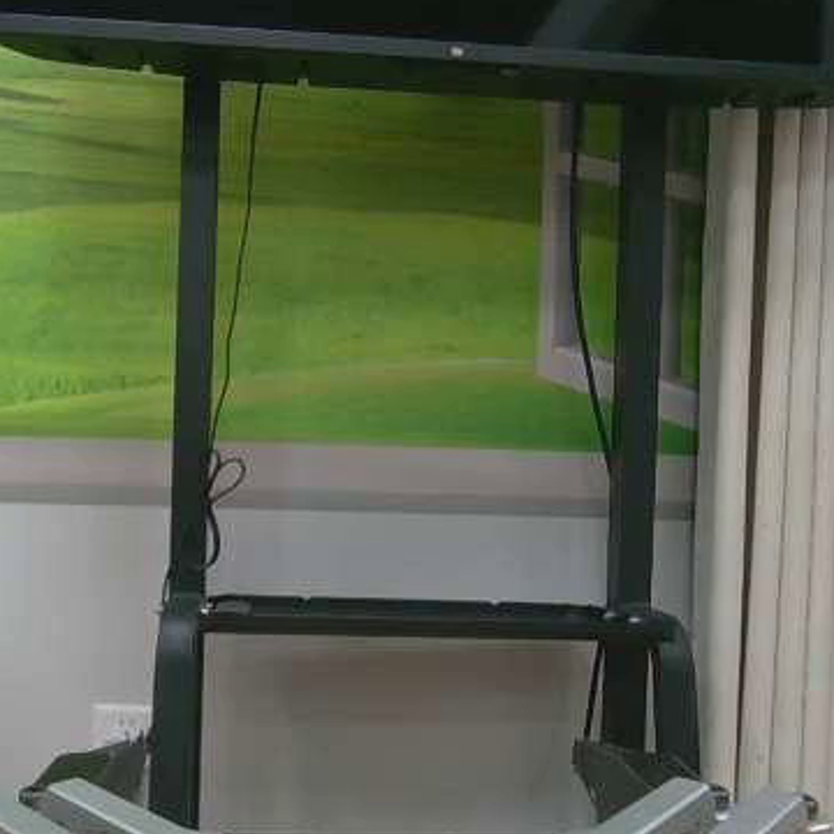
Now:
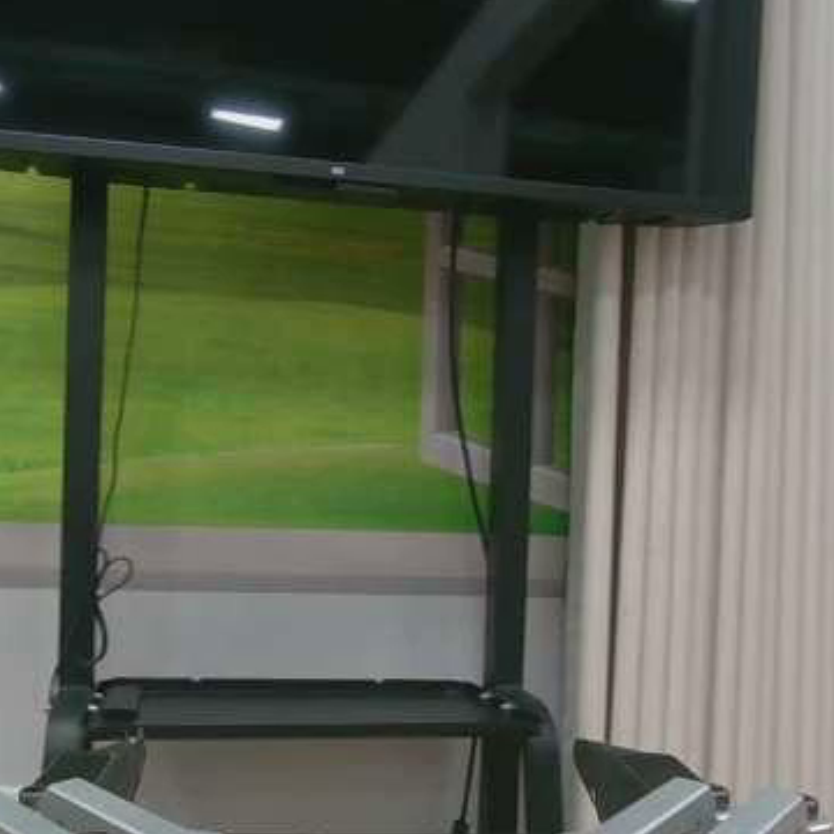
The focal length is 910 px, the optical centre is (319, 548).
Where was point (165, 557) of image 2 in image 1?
[275, 475]
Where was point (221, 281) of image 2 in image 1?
[332, 193]
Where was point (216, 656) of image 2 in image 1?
[326, 577]
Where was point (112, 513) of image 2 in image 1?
[222, 429]
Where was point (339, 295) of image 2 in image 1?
[453, 205]
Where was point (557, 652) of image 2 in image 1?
[684, 577]
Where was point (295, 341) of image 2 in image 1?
[408, 254]
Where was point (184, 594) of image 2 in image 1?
[294, 513]
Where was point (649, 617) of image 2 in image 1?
[790, 531]
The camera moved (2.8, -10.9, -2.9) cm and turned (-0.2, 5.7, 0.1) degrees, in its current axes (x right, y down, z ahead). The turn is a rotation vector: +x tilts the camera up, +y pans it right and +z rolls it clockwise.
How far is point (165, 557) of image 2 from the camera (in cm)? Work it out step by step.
Same point in image 1: (275, 475)
Lens distortion: small
Without the rotation = (275, 475) rotated by (0.2, -5.7, -0.1) degrees = (183, 471)
Parallax in y = 471 - 557 = -86 px
Pixels from centre = 471 - 548 = -77 px
Depth = (focal length · move down - pixels from centre · move ahead) / parallax = (910 · (-10.9) - (-77) · (-2.9)) / (-86) = (-9919 - 223.3) / (-86) = -10142.3 / (-86) = 117.9 cm
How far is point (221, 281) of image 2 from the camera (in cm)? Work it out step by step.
Same point in image 1: (332, 193)
Lens distortion: small
Without the rotation = (332, 193) rotated by (0.2, -5.7, -0.1) degrees = (241, 188)
Parallax in y = 188 - 281 = -93 px
Pixels from centre = 188 - 548 = -360 px
Depth = (focal length · move down - pixels from centre · move ahead) / parallax = (910 · (-10.9) - (-360) · (-2.9)) / (-93) = (-9919 - 1044) / (-93) = -10963 / (-93) = 117.9 cm
